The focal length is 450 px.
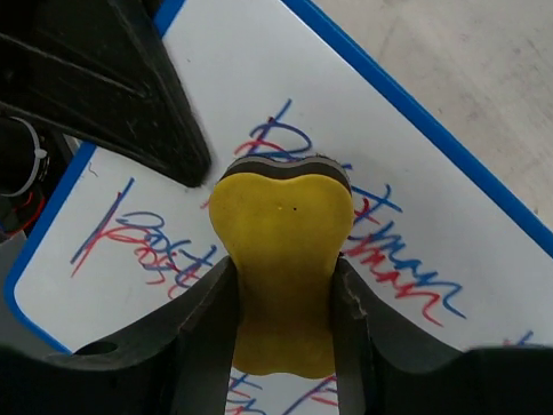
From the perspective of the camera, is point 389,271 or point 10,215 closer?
point 389,271

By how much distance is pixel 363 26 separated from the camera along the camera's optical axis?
29.2cm

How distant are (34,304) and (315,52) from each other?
184 millimetres

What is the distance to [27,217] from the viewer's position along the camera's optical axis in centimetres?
38.6

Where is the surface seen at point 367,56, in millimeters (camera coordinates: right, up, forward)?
(29, 48, 142)

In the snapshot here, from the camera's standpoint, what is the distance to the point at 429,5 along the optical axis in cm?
27.6

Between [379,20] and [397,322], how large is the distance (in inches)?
9.79

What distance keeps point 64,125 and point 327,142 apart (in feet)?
0.304

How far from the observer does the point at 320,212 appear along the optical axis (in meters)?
0.120

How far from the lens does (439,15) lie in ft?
0.896

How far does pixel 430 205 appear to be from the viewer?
15.4 cm

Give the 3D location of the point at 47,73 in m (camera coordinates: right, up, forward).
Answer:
(-0.079, 0.046, 0.161)

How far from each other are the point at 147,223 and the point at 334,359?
0.095 metres

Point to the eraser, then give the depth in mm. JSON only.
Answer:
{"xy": [280, 223], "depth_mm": 122}

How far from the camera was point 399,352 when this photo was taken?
0.074 meters

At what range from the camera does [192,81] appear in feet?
0.522

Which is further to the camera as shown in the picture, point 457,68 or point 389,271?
point 457,68

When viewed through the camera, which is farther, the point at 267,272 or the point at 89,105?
the point at 89,105
